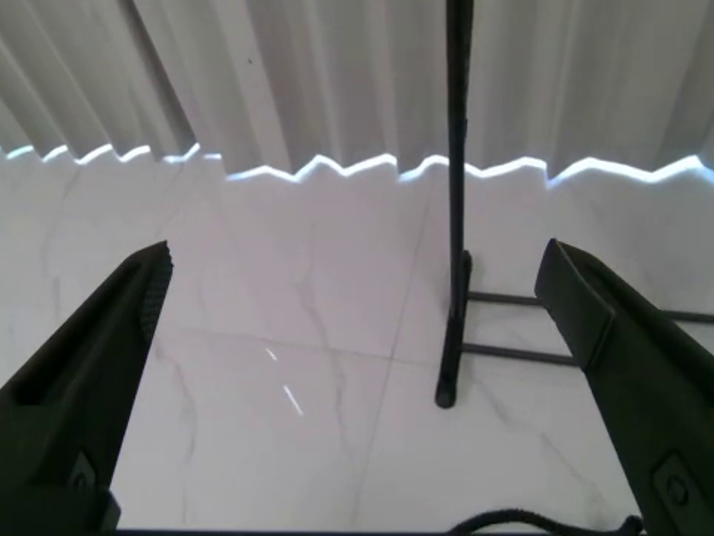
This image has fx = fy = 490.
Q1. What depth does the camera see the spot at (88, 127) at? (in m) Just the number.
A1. 1.65

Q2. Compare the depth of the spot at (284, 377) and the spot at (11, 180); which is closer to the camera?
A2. spot at (284, 377)

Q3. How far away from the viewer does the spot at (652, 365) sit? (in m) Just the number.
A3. 0.16

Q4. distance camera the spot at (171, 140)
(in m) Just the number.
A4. 1.60

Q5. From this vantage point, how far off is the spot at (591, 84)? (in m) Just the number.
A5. 1.22

